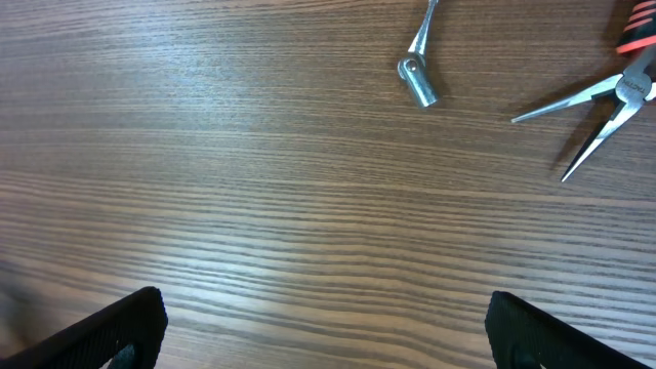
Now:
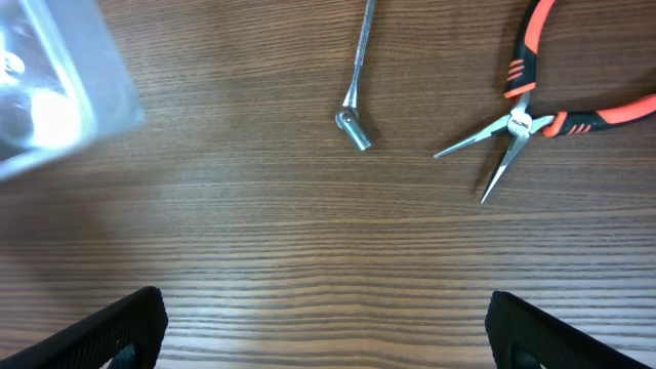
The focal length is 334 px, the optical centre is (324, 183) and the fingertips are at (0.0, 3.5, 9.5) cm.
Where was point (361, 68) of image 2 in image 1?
[436, 7]
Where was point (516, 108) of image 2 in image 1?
[631, 66]
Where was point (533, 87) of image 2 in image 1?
out of view
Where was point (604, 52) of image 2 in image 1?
out of view
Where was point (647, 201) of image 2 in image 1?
out of view
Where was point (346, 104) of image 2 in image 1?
[413, 49]
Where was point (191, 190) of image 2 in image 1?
[226, 138]
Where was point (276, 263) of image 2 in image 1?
[311, 226]
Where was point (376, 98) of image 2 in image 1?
[448, 46]
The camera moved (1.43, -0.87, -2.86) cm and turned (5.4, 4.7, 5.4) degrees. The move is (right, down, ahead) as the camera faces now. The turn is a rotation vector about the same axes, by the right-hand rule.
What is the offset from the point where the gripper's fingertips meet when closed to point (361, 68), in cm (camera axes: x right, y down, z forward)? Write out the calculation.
In image 1: (436, 7)
Lens distortion: small
With the camera's turn undone = (436, 7) rotated by (-5.4, -4.7, -5.4) degrees = (388, 41)
Disparity in x = 388 - 361 = 27 px
Pixels from centre = 388 - 324 = 64 px
Depth = (focal length · move right - pixels from centre · move ahead) / disparity = (334 · 1.43 - 64 · (-2.86)) / 27 = (477.62 - (-183.04)) / 27 = 660.66 / 27 = 24.5 cm
Right of the camera = (x - centre x) · depth / focal length = (361 - 324) · 24.5 / 334 = 2.7 cm
Down from the camera = (y - centre y) · depth / focal length = (68 - 183) · 24.5 / 334 = -8.4 cm
Offset = (right, down, depth) - fingertips = (2.7, -8.4, 24.5) - (0.0, 3.5, 9.5) = (2.7, -11.9, 15.0) cm
Between the fingers? no
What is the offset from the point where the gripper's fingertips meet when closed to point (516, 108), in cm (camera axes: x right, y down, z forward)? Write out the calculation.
In image 1: (631, 66)
Lens distortion: small
With the camera's turn undone = (631, 66) rotated by (-5.4, -4.7, -5.4) degrees = (566, 82)
Disparity in x = 566 - 516 = 50 px
Pixels from centre = 566 - 324 = 242 px
Depth = (focal length · move right - pixels from centre · move ahead) / disparity = (334 · 1.43 - 242 · (-2.86)) / 50 = (477.62 - (-692.12)) / 50 = 1169.74 / 50 = 23.4 cm
Right of the camera = (x - centre x) · depth / focal length = (516 - 324) · 23.4 / 334 = 13.5 cm
Down from the camera = (y - centre y) · depth / focal length = (108 - 183) · 23.4 / 334 = -5.3 cm
Offset = (right, down, depth) - fingertips = (13.5, -5.3, 23.4) - (0.0, 3.5, 9.5) = (13.5, -8.8, 13.9) cm
Between the fingers? no
